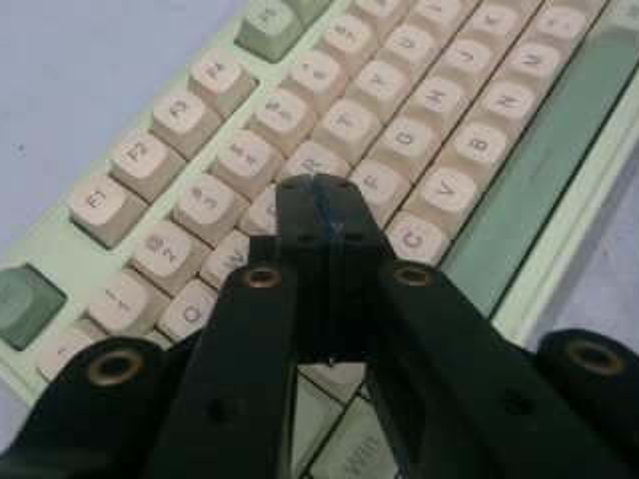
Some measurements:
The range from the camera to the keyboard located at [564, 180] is 13.2 cm.
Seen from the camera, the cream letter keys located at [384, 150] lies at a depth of 13.4 cm.
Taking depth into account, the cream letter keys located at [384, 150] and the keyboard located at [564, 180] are 5.3 cm apart.
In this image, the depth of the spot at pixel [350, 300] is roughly 8.7 cm.
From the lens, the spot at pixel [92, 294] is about 12.4 cm away.
